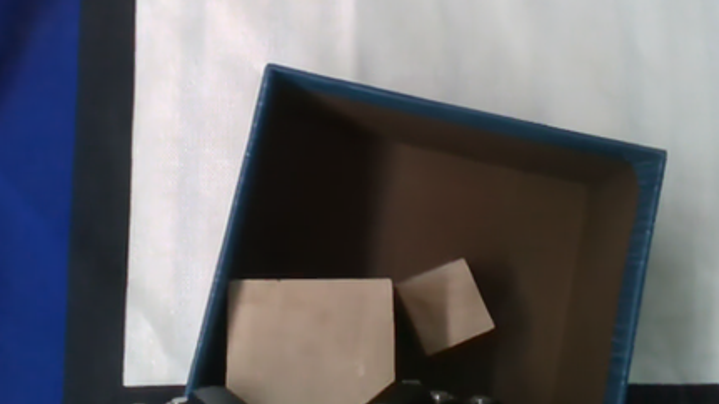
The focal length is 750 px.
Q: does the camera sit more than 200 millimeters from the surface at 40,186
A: Yes.
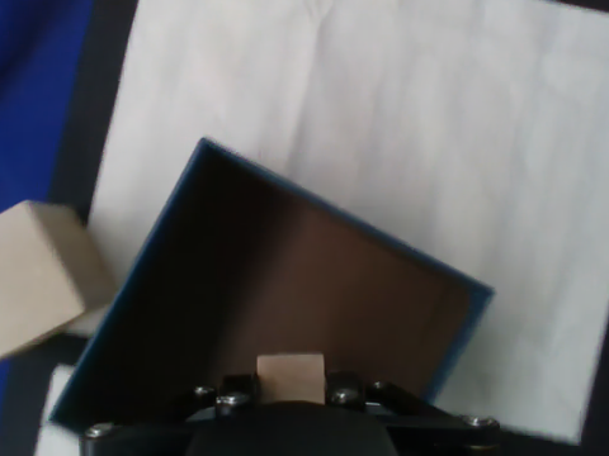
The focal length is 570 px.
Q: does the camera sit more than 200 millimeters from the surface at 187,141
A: Yes.
